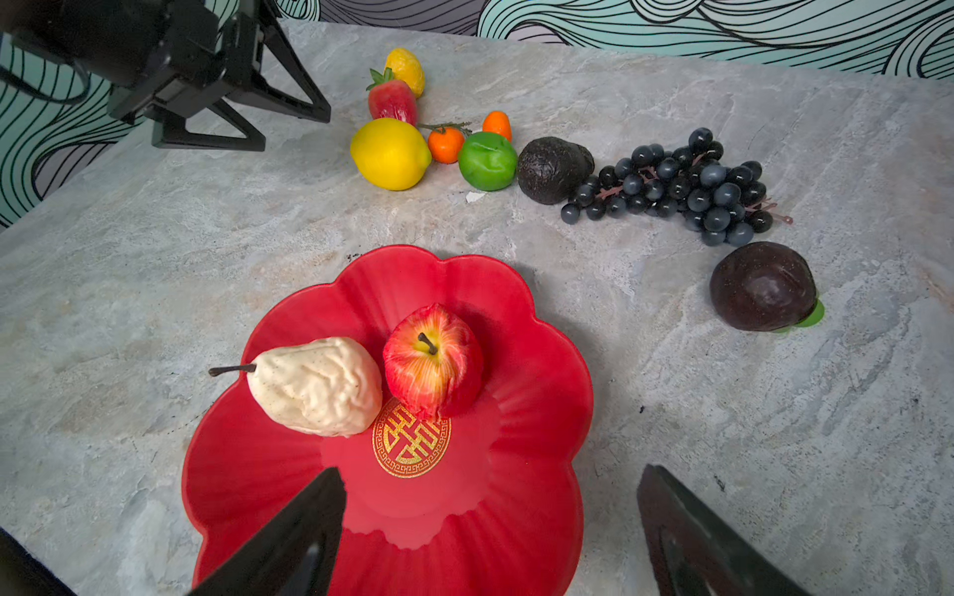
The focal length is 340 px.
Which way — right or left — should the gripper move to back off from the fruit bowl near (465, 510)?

right

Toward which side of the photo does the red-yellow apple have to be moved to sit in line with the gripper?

right

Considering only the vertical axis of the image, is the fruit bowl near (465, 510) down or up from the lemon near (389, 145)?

down

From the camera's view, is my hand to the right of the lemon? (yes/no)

Yes.

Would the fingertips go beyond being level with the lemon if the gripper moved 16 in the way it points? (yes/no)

Yes.

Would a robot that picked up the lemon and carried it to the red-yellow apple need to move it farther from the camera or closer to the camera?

closer

